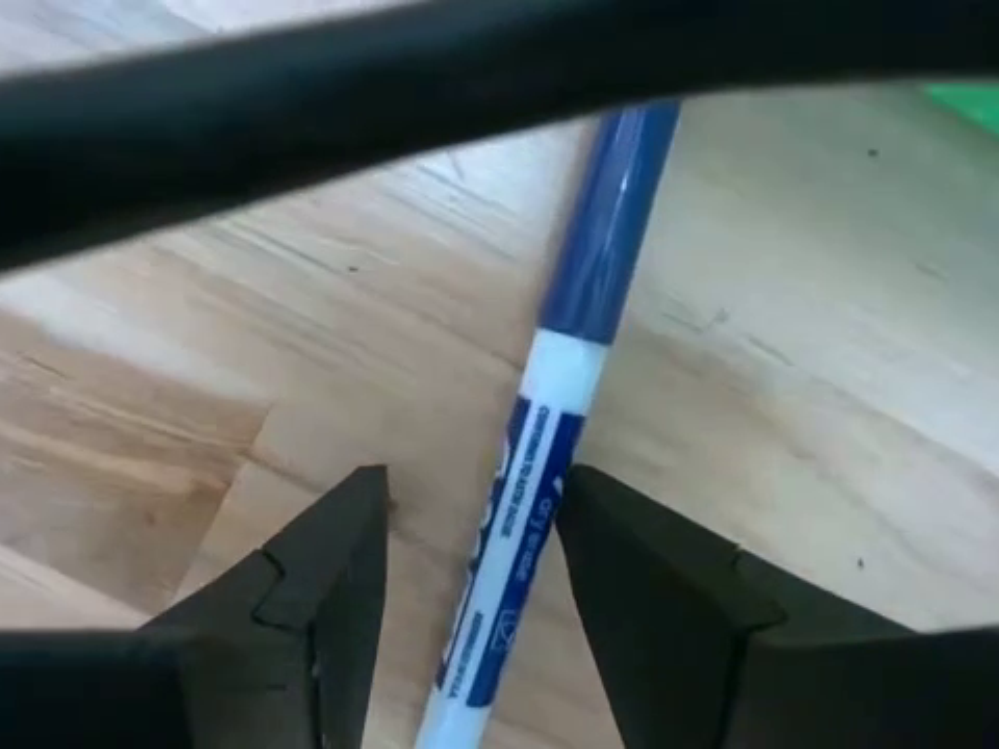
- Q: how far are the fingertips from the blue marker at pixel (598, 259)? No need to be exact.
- I estimate 4 centimetres.
